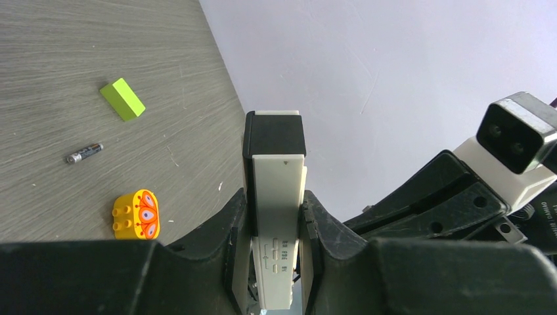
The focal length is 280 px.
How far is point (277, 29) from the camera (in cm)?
73.8
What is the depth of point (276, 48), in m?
0.75
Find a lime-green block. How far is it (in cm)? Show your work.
Position in the image: (117, 92)
Edge pixels: (113, 108), (133, 92)
Apparent size = √((133 - 113)² + (108 - 92)²) = 26 px
Physical size ≈ 3.3 cm
Distance = focal length × physical size / apparent size = 280 × 3.3 / 26 = 35.5 cm
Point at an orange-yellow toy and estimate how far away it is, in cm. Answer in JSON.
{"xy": [136, 224], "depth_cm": 32.0}
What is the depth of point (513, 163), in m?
0.19
